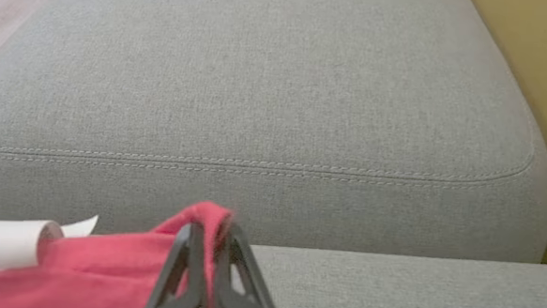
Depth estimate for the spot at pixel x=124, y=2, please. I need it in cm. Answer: 51.6
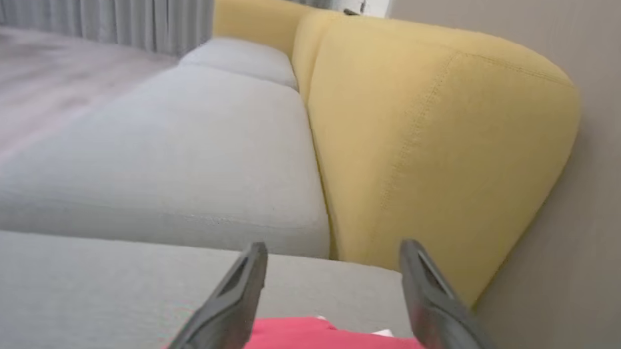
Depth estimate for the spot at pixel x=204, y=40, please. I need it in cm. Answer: 337.0
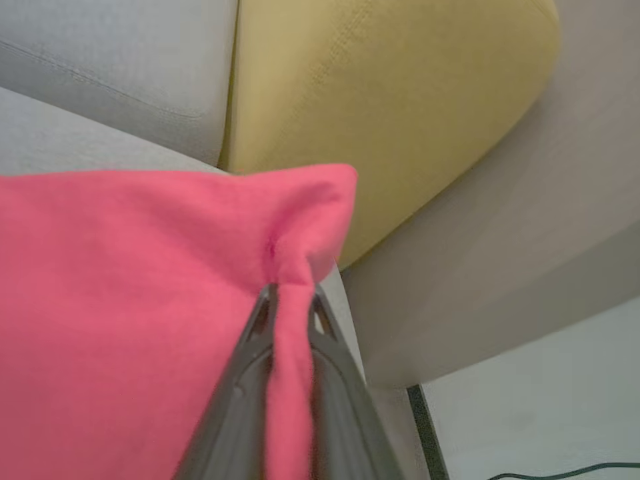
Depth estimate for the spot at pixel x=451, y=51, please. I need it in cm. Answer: 38.3
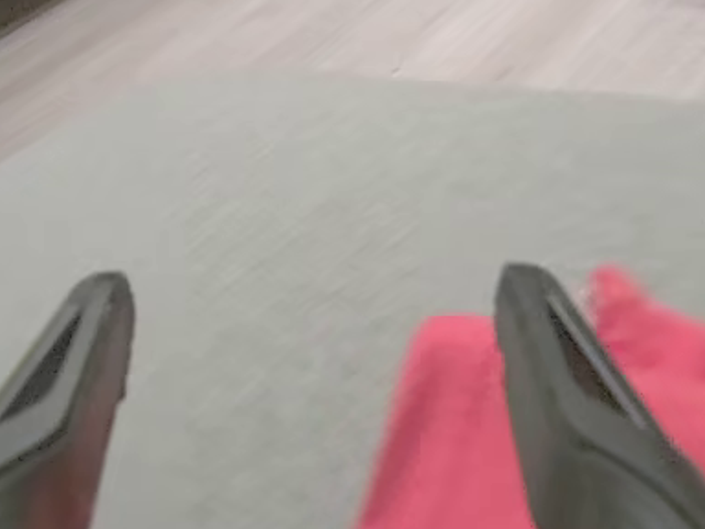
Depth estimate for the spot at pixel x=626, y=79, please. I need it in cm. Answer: 107.9
